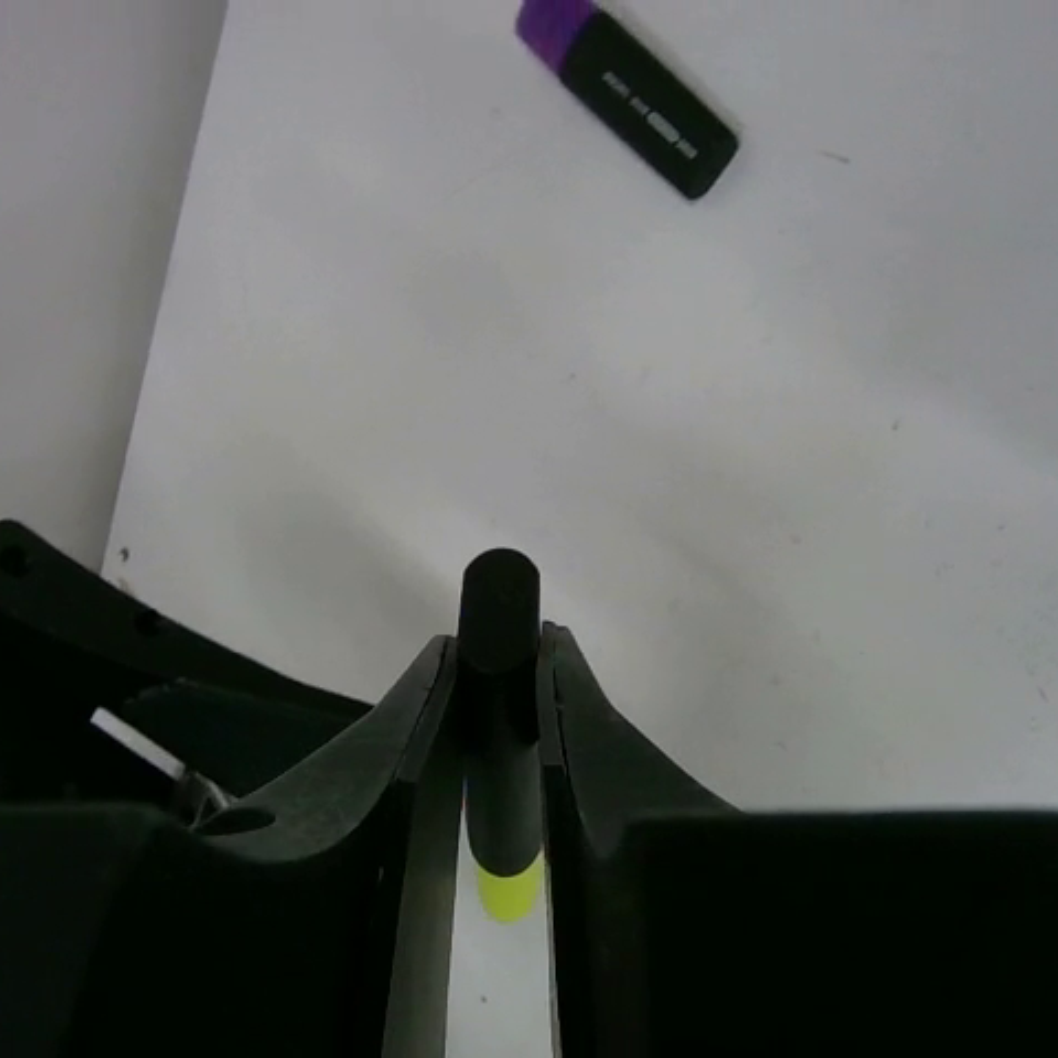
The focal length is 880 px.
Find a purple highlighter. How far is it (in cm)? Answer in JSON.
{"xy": [583, 42], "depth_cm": 29.3}
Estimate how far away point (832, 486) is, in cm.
25.5
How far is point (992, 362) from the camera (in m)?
0.22
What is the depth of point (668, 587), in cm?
29.6
